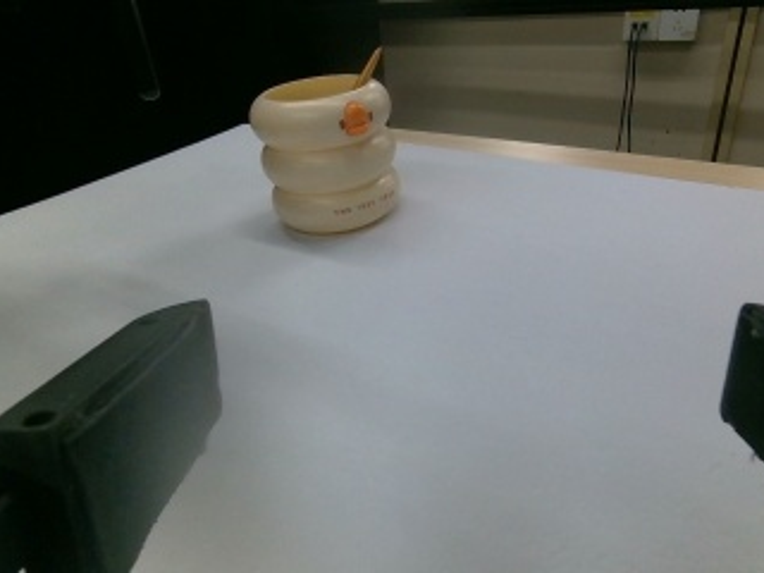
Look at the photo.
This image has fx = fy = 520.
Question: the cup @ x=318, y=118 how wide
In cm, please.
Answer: The cup @ x=318, y=118: about 9.7 cm.

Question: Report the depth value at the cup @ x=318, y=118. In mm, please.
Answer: Approximately 340 mm.

